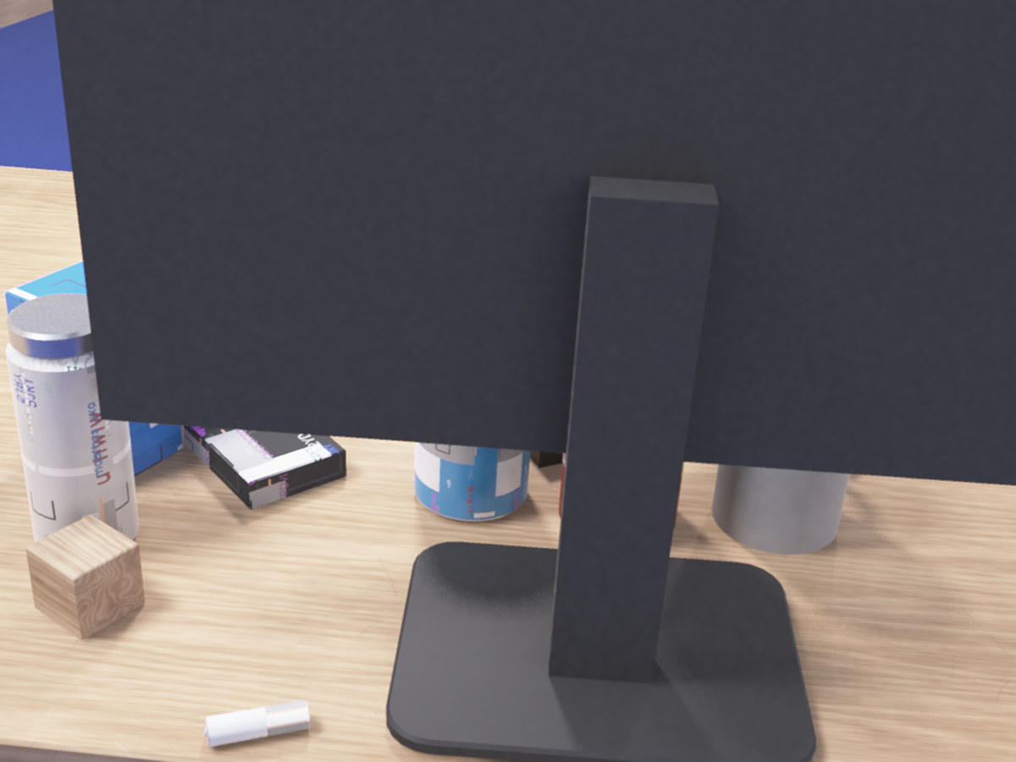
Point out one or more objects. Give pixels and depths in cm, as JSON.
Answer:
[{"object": "box", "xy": [267, 461], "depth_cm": 83.6}, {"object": "battery", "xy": [256, 723], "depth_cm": 64.7}]

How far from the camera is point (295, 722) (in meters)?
0.65

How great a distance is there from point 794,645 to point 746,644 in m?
0.03

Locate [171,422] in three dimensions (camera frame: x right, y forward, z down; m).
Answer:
(-0.170, 0.658, 0.021)

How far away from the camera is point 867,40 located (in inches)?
21.59

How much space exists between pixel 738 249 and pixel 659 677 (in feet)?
0.79

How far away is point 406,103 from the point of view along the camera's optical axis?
57.2 centimetres

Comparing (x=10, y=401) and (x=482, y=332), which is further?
(x=10, y=401)

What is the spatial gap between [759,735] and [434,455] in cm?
26.2

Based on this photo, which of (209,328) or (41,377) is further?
(41,377)

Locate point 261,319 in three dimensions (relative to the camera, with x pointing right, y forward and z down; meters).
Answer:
(-0.119, 0.627, -0.029)

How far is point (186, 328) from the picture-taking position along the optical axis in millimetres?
632

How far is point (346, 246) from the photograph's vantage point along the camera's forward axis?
0.61 m

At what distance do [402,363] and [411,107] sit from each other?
0.419ft

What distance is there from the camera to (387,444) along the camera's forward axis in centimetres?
90.2

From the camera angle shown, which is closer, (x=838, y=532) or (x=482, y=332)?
(x=482, y=332)

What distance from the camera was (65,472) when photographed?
2.402 feet

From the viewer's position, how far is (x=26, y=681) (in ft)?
2.24
